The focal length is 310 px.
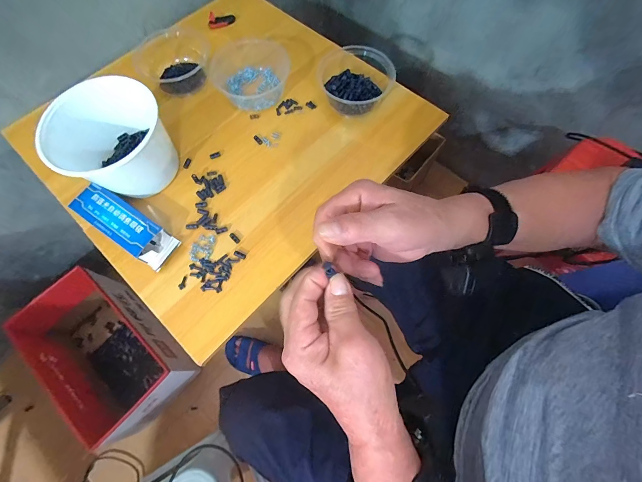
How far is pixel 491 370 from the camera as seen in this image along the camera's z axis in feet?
1.17

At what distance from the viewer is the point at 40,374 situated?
2.342 ft

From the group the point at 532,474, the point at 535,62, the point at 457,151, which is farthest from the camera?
the point at 457,151

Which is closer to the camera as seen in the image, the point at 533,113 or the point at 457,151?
the point at 533,113

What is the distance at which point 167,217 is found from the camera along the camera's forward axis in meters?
0.51

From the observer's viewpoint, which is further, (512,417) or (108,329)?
(108,329)

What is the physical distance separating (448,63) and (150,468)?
4.391 feet

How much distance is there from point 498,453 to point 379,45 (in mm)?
1038

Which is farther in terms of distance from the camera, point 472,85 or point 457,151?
point 457,151

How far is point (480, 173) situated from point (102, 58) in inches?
42.47

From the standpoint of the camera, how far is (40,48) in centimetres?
56.5

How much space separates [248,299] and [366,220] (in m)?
0.28

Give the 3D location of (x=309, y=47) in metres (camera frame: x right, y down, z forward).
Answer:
(-0.022, -0.392, 0.623)

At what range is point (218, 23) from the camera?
0.64m

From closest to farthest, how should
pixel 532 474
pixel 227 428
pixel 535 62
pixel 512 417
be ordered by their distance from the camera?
pixel 532 474
pixel 512 417
pixel 227 428
pixel 535 62

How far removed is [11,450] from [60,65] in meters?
0.99

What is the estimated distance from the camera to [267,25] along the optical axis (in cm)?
65.7

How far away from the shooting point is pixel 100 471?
80.3cm

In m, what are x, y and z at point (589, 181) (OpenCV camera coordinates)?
(0.271, -0.060, 0.311)

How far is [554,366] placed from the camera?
10.46 inches

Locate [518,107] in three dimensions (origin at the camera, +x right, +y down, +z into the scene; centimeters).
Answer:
(51.2, -34.5, 79.8)

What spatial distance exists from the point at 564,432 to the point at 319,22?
1.12 m

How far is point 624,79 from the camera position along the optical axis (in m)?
0.64
